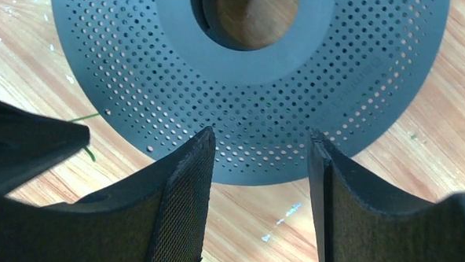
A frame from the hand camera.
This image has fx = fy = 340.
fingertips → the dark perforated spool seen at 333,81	5 cm
